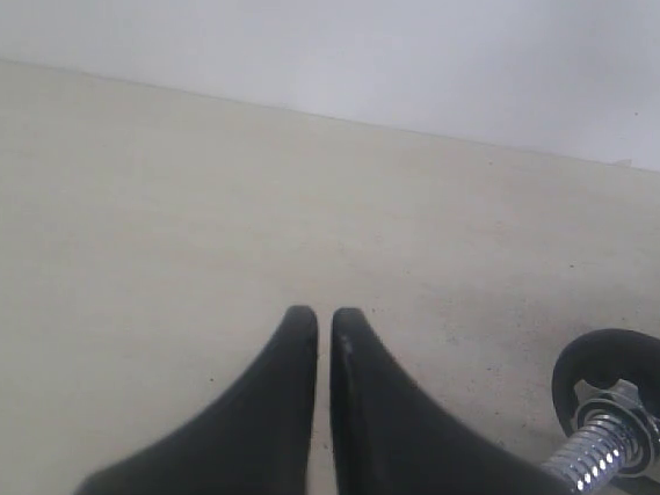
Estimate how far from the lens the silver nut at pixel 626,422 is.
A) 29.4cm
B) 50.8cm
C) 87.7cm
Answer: A
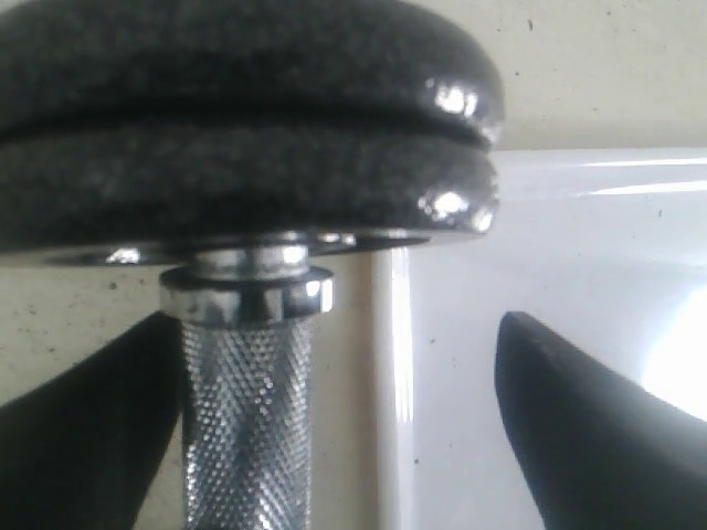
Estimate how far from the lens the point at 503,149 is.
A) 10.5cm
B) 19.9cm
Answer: B
